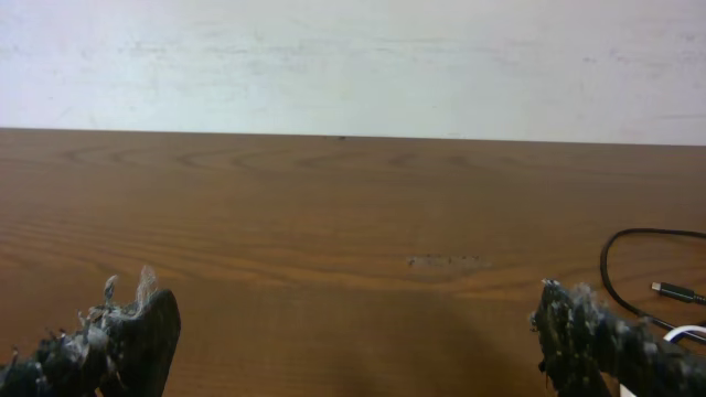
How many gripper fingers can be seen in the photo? Two gripper fingers can be seen.
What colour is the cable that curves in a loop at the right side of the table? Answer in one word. Black
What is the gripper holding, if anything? The gripper isn't holding anything.
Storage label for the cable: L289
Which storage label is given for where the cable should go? The cable should go to L289.
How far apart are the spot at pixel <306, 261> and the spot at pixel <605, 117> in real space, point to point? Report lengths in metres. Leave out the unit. 0.517
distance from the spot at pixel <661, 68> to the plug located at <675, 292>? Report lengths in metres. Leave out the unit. 0.375
